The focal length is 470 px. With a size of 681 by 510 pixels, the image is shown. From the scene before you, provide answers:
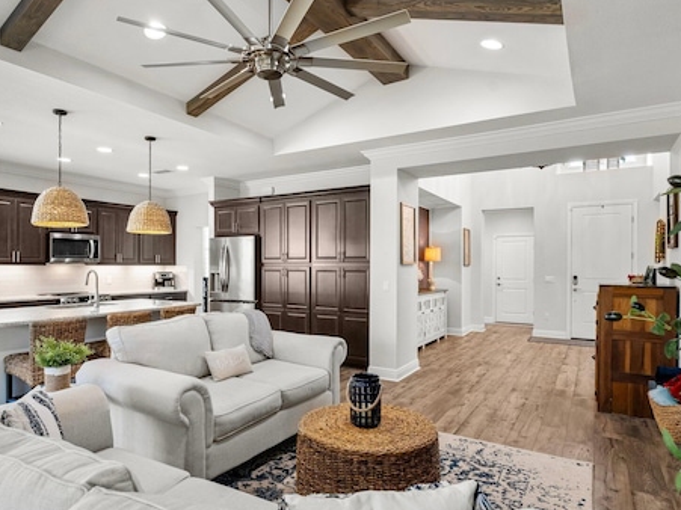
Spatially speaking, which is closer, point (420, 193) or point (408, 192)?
point (408, 192)

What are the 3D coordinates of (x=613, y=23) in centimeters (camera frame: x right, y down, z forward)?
(148, -126, 273)

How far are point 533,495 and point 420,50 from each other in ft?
11.4

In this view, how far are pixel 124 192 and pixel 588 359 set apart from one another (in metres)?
7.32

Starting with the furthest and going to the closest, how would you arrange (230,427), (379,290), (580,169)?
(580,169) → (379,290) → (230,427)

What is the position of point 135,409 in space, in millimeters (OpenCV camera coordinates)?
(-1112, 836, 2464)

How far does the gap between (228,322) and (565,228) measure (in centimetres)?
681

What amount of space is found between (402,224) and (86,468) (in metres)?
4.64

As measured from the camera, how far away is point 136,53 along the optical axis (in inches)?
142

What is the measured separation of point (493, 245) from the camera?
1039cm

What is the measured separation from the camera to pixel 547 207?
28.3 feet

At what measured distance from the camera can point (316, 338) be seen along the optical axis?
3766 millimetres

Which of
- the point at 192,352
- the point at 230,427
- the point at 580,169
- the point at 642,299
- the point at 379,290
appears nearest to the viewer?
the point at 230,427

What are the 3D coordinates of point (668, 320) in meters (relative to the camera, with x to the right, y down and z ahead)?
(0.66, 0.13, 1.01)

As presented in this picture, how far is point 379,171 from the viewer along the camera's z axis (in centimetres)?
539

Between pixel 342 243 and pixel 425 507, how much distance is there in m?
4.93

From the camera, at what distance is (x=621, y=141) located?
169 inches

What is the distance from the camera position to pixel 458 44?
3901mm

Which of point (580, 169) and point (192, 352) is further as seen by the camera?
point (580, 169)

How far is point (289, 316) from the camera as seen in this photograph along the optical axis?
6.24 metres

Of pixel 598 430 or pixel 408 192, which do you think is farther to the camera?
pixel 408 192

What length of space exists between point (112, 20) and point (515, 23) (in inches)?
110

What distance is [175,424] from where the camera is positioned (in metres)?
2.34
